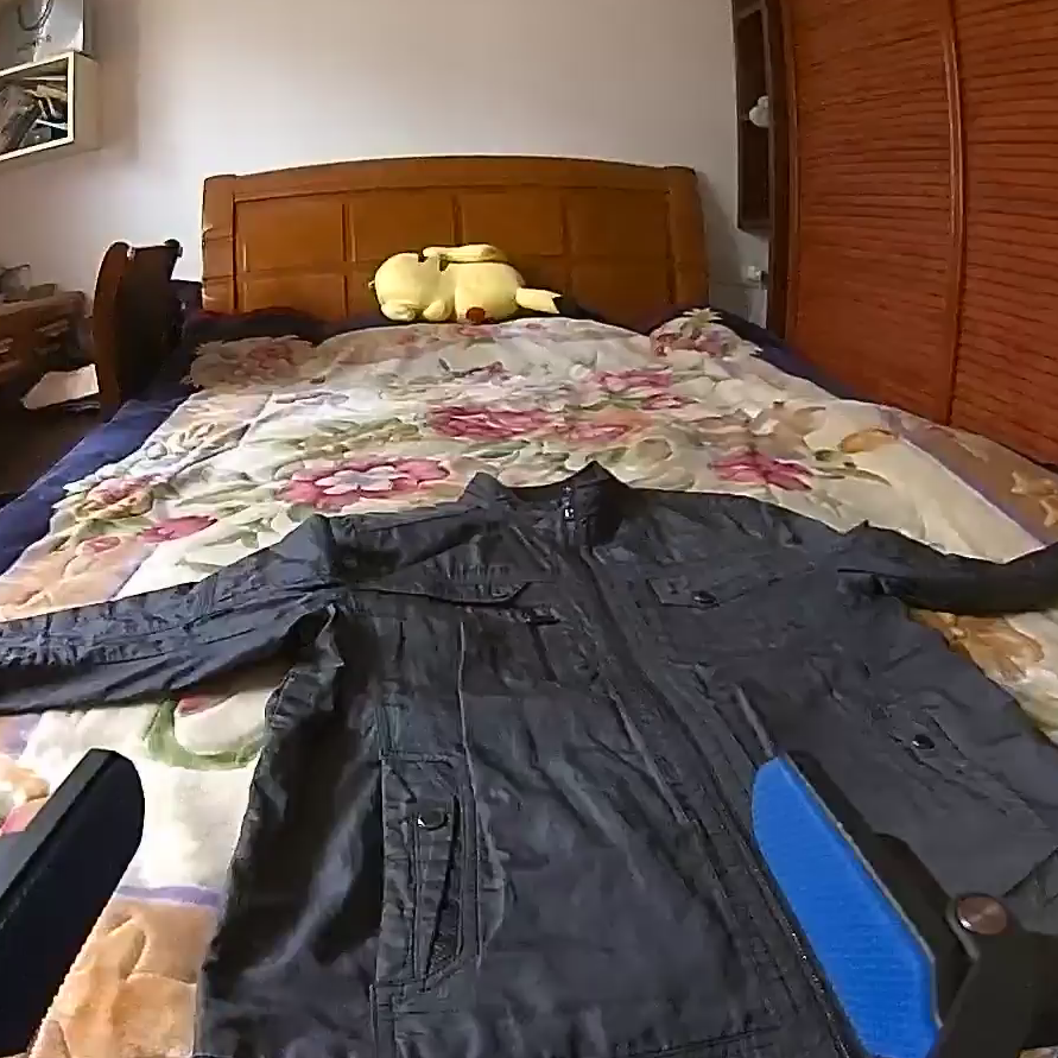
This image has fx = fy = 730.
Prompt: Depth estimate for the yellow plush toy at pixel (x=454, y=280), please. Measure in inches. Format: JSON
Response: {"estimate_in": 69.2}

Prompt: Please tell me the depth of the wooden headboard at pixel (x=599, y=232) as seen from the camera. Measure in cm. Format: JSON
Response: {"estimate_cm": 189.0}

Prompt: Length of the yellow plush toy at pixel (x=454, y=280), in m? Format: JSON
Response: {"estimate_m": 0.374}

